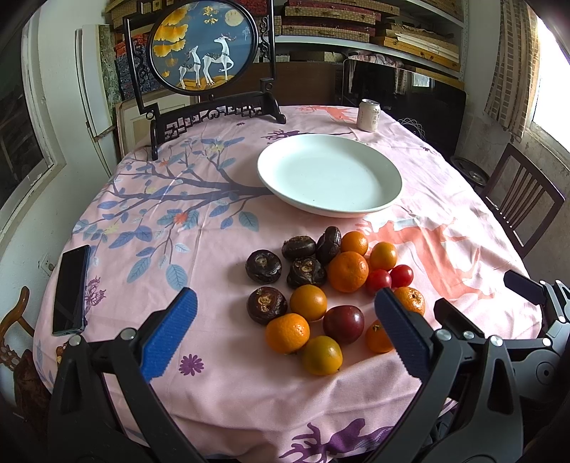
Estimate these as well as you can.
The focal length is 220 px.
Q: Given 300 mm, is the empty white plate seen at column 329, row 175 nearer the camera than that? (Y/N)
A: N
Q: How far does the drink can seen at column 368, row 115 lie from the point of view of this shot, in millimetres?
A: 535 mm
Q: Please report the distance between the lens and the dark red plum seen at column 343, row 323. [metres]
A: 0.180 m
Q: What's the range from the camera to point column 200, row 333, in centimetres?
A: 19.8 cm
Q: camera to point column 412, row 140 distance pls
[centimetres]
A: 52.6 cm
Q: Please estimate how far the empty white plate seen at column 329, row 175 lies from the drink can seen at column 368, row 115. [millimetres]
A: 311 mm
